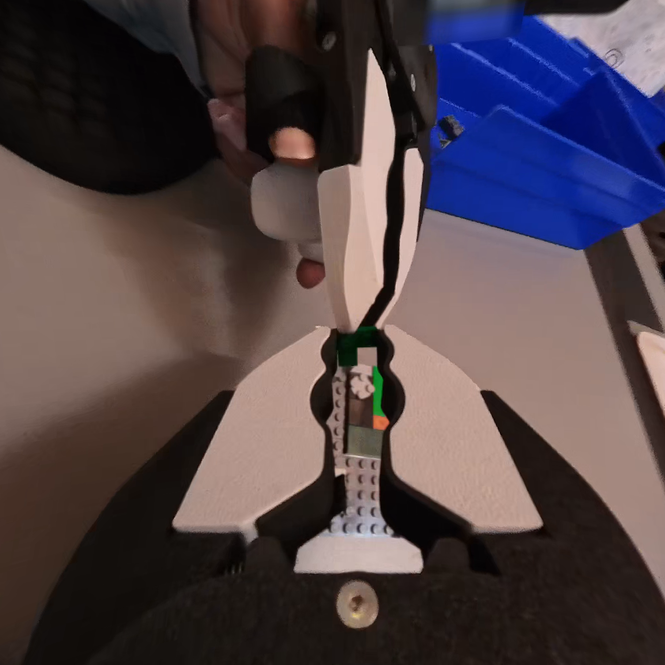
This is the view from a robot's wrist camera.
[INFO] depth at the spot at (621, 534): 6 centimeters
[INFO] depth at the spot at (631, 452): 30 centimeters
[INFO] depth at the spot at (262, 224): 15 centimeters
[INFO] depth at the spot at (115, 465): 15 centimeters
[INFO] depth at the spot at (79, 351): 17 centimeters
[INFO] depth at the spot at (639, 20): 46 centimeters
